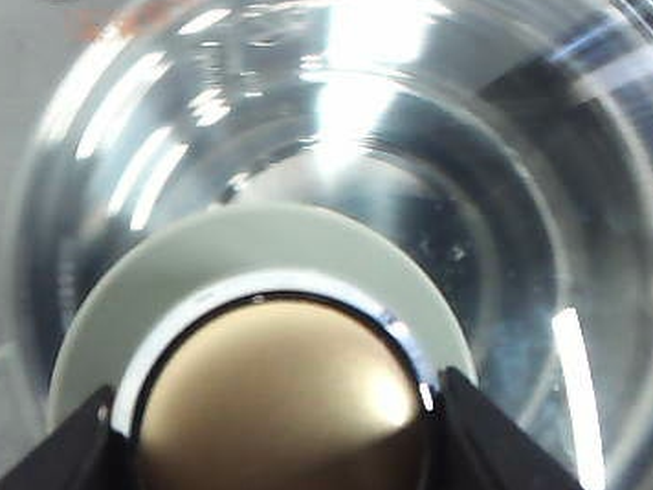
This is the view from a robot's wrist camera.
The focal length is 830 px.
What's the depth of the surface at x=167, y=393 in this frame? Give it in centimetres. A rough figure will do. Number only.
11

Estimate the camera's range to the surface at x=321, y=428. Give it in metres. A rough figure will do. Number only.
0.11

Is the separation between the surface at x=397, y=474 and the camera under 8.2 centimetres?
No.

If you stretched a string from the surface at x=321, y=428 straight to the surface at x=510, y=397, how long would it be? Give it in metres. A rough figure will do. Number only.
0.20

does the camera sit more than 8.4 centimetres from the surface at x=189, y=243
Yes.

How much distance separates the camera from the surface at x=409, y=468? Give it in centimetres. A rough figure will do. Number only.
11

